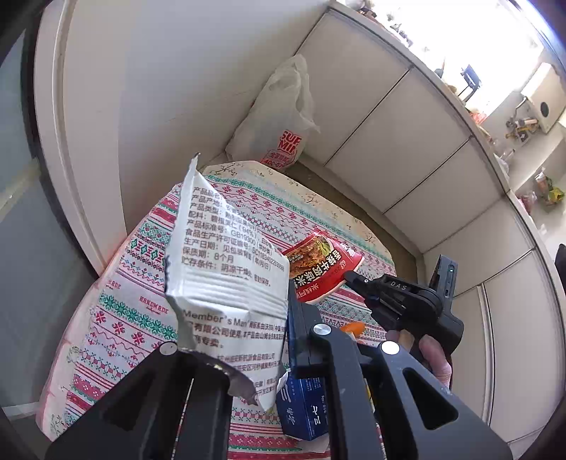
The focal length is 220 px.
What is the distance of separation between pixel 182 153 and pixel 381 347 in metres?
0.616

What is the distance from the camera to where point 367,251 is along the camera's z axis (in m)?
0.522

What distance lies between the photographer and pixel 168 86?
28.7 centimetres

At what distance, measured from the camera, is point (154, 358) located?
0.189 feet

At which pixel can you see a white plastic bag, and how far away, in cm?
(279,120), 71.2 cm

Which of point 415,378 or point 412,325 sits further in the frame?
point 412,325

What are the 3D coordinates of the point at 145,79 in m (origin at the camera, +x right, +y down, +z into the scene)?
(-0.205, -0.238, 0.225)

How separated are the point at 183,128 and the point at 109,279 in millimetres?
391

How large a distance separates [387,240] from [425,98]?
785 mm

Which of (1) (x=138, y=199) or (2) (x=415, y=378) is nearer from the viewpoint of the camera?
(2) (x=415, y=378)

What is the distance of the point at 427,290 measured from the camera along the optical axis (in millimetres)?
181

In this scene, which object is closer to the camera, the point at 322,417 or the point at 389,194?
the point at 322,417

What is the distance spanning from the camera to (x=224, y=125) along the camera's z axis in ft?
2.154

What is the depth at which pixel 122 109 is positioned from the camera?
0.740 feet

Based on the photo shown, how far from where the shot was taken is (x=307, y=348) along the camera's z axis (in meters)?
0.074

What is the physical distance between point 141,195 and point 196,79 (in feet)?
0.997

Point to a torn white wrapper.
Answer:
[226,262]

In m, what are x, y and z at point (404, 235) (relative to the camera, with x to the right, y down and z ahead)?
(0.733, 0.008, 1.120)

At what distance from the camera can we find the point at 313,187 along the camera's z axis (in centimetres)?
102.0
